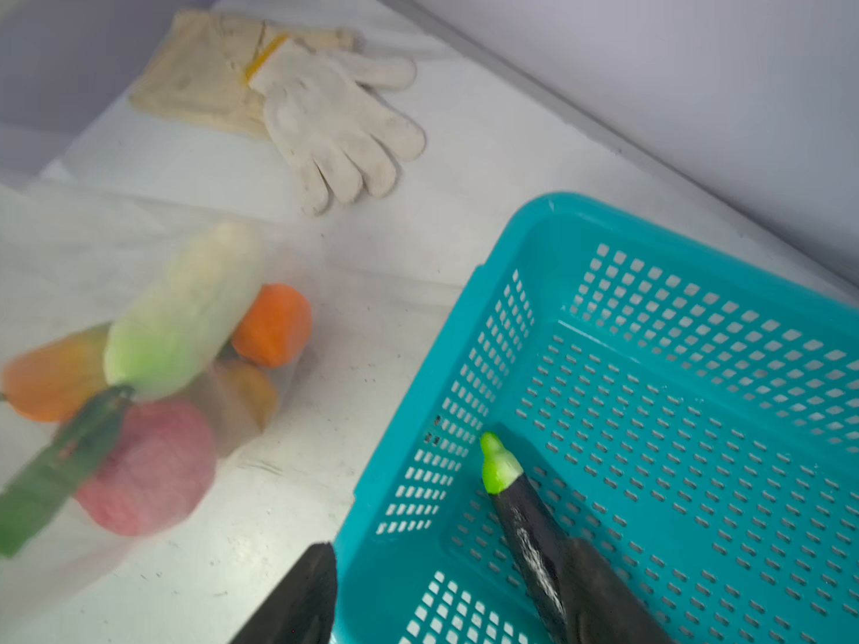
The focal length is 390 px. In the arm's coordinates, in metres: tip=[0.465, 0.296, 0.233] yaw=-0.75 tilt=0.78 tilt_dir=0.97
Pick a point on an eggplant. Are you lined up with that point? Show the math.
Eggplant: at (521, 513)
Where the gripper would land if it went straight down: (481, 498)
Error right in the picture ≈ 0.027 m
Error up in the picture ≈ -0.007 m
Picture right, in the arm's axes = (cos(yaw), sin(yaw)) = (cos(-0.75), sin(-0.75)) = (0.732, -0.682)
Picture up, in the arm's axes = (-sin(yaw), cos(yaw)) = (0.682, 0.732)
Move = error right · picture right + error up · picture up = 0.027 · (0.732, -0.682) + (-0.007) · (0.682, 0.732) = (0.015, -0.024) m
New position = tip + move = (0.465, 0.296) + (0.015, -0.024) = (0.480, 0.272) m
Length of the move = √(0.015² + (-0.024)²) = 0.028 m
Lined up (within 0.02 m)? 0.028 ≥ 0.02, so no
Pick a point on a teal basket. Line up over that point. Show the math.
Teal basket: at (501, 315)
Where the gripper would land if it went straight down: (481, 498)
Error right in the picture ≈ 0.020 m
Error up in the picture ≈ 0.106 m
Picture right, in the arm's axes = (cos(yaw), sin(yaw)) = (cos(-0.75), sin(-0.75)) = (0.732, -0.682)
Picture up, in the arm's axes = (-sin(yaw), cos(yaw)) = (0.682, 0.732)
Move = error right · picture right + error up · picture up = 0.020 · (0.732, -0.682) + 0.106 · (0.682, 0.732) = (0.087, 0.064) m
New position = tip + move = (0.465, 0.296) + (0.087, 0.064) = (0.552, 0.360) m
Length of the move = √(0.087² + 0.064²) = 0.108 m
Already lined up (within 0.02 m)? 0.108 ≥ 0.02, so no
